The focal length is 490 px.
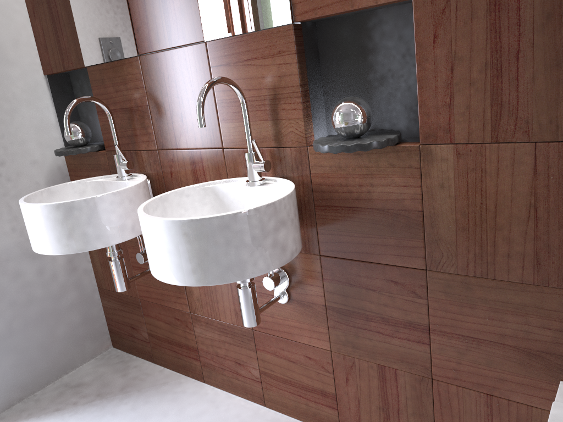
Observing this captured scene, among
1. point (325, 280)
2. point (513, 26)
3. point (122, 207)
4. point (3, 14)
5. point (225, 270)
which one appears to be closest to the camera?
point (513, 26)

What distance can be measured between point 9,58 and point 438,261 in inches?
69.0

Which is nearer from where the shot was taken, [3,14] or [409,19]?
[409,19]

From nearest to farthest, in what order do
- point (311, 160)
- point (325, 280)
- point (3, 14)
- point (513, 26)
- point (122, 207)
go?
point (513, 26), point (311, 160), point (325, 280), point (122, 207), point (3, 14)

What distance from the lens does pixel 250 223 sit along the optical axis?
112 centimetres

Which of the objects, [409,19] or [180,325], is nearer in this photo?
[409,19]

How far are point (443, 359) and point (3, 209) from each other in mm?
1686

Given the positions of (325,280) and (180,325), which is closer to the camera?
(325,280)

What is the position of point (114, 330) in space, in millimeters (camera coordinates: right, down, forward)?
(-781, 560, 2283)

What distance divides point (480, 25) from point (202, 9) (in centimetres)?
78

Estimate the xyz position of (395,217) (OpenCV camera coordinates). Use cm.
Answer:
(29, 2, 123)

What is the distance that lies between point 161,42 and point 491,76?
1007mm

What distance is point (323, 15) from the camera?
3.89ft

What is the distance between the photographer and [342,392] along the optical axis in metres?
1.52

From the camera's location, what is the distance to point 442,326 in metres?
1.24

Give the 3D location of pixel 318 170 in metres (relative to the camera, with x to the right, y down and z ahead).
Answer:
(0.10, -0.11, 1.33)

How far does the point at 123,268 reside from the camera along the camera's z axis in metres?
1.78

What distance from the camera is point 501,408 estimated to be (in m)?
1.21

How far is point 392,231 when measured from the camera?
125 cm

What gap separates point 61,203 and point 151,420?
874 millimetres

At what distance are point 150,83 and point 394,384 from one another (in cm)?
122

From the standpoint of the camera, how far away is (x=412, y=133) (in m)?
1.26

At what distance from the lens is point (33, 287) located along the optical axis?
6.63ft
